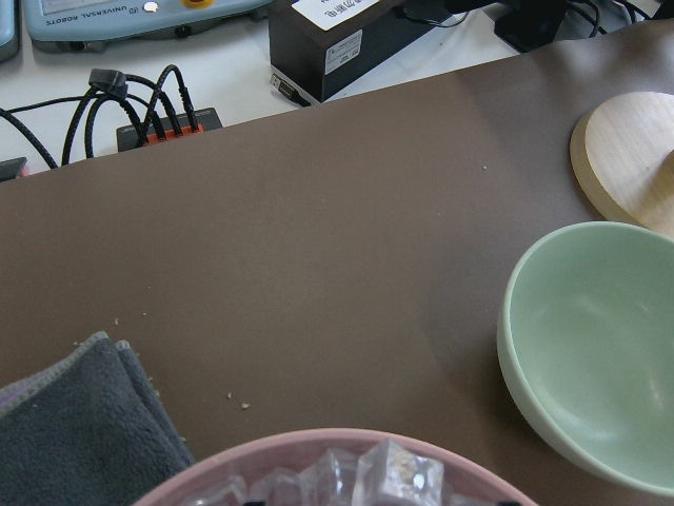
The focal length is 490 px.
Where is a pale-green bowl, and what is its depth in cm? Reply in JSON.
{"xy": [586, 337], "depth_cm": 28.0}
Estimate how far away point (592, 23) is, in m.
0.52
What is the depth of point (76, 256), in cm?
29.1
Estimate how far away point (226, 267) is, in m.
0.30
